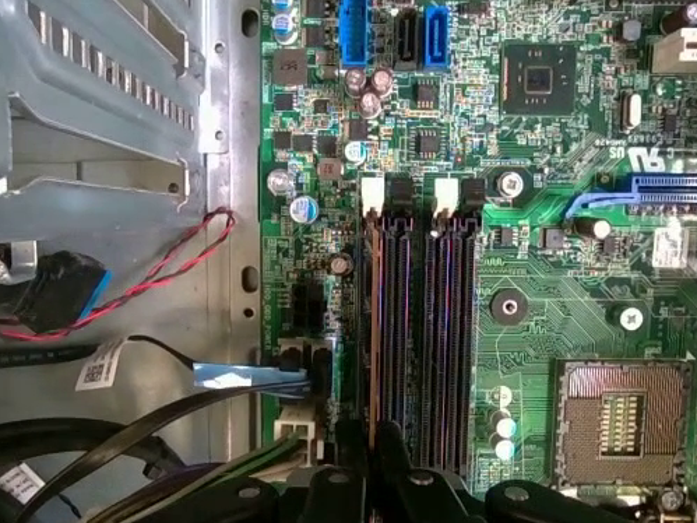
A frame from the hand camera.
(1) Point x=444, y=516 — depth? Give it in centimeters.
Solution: 9.8 centimeters
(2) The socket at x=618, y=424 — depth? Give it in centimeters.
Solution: 18.3 centimeters
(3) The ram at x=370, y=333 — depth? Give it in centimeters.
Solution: 16.8 centimeters
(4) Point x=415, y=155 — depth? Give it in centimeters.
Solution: 17.6 centimeters
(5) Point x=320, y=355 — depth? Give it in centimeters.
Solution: 17.1 centimeters
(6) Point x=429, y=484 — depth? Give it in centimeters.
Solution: 11.6 centimeters
